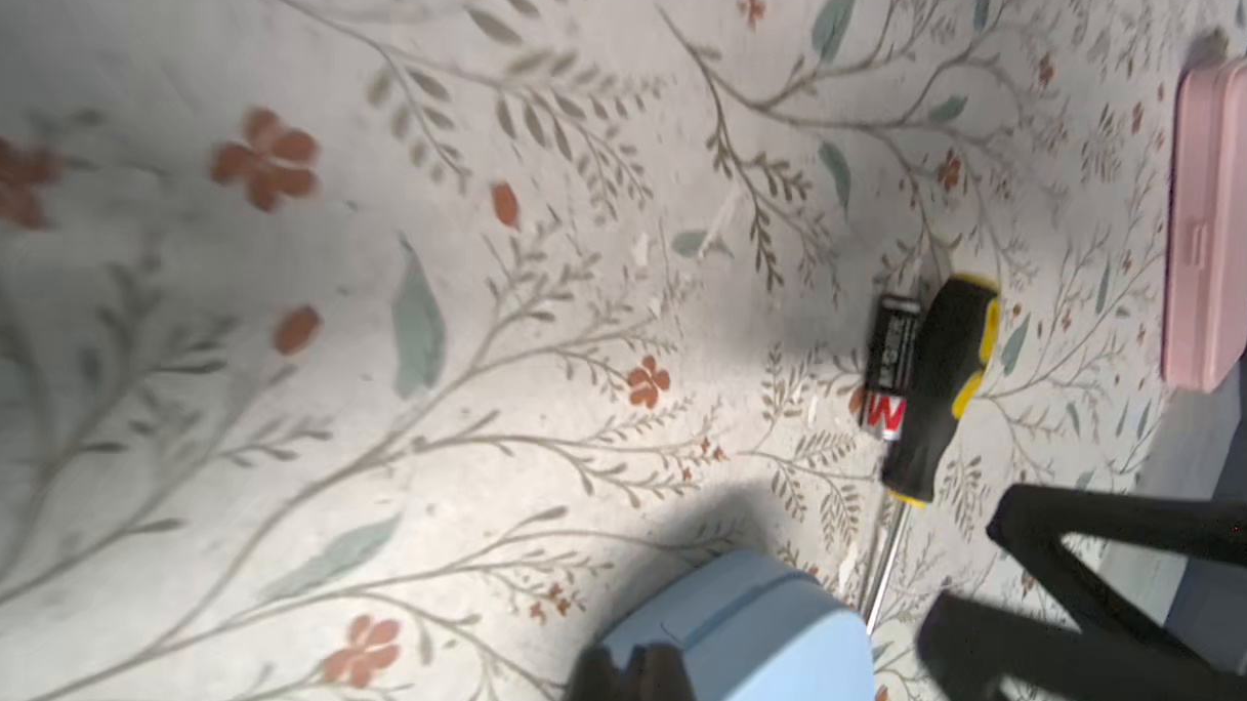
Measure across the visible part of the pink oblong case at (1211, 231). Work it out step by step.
Real span ≈ 19.4 cm
Edge pixels: (1198, 388), (1227, 61)
Span in the image = √((1227 − 1198)² + (388 − 61)²) = 328 px
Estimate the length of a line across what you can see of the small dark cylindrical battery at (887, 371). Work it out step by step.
Real span ≈ 4.5 cm
Edge pixels: (878, 434), (900, 296)
Span in the image = √((900 − 878)² + (434 − 296)²) = 140 px
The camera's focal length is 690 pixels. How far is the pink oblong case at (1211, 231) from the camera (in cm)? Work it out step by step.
Depth = focal length × real span ÷ span in the image = 690 × 19.4 ÷ 328 = 40.8 cm
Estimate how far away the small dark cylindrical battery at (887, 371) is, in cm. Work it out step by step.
Depth = focal length × real span ÷ span in the image = 690 × 4.5 ÷ 140 = 22.2 cm
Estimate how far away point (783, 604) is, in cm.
18.2
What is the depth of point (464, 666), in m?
0.158
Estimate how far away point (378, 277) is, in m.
0.134
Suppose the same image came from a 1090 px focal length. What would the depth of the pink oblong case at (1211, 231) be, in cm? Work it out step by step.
Depth = focal length × real span ÷ span in the image = 1090 × 19.4 ÷ 328 = 64.5 cm
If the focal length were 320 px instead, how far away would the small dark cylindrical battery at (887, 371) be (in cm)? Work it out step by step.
Depth = focal length × real span ÷ span in the image = 320 × 4.5 ÷ 140 = 10.3 cm
